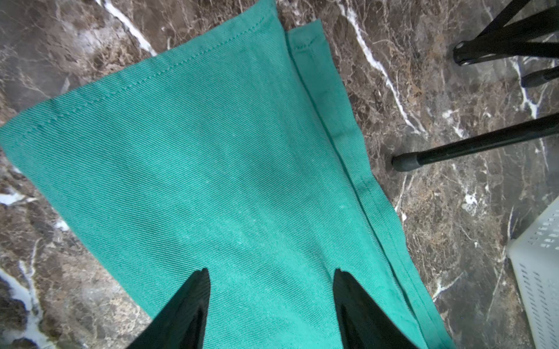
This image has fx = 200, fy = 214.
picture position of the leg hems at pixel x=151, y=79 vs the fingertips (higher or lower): higher
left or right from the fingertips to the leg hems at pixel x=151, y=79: left
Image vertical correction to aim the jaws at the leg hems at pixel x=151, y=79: up
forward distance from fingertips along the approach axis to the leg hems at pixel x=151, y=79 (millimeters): 102
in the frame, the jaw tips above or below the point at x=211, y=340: above
